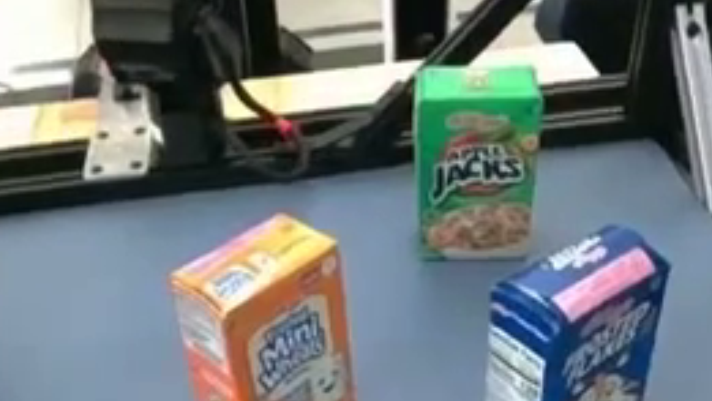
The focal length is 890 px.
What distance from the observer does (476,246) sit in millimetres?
588

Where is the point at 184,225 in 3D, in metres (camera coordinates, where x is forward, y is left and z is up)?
(0.640, 0.125, -0.018)

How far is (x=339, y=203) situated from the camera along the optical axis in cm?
65.5

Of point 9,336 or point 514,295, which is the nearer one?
point 514,295

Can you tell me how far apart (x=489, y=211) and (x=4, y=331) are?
12.62 inches

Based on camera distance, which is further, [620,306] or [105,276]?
[105,276]

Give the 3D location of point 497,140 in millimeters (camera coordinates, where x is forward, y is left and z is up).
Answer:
(544, -85, 35)

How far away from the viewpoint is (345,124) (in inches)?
27.52

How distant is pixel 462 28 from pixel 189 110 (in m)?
0.207

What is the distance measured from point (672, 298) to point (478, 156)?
0.150m

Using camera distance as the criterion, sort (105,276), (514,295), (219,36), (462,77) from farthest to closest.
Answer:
(219,36), (105,276), (462,77), (514,295)

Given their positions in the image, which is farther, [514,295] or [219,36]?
[219,36]

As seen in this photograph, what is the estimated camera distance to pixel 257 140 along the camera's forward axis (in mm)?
713

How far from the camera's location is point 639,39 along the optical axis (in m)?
0.681

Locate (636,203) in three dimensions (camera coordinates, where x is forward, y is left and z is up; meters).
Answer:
(0.640, -0.199, -0.003)

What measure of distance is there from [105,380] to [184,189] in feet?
0.661

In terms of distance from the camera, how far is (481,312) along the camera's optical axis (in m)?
0.551

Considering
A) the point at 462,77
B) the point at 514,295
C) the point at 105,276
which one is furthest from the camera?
the point at 105,276

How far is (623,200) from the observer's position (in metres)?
0.644

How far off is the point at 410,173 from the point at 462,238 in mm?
114

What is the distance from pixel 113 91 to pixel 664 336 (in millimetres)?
494

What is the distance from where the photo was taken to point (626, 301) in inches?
15.22

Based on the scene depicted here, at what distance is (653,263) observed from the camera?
1.280 ft
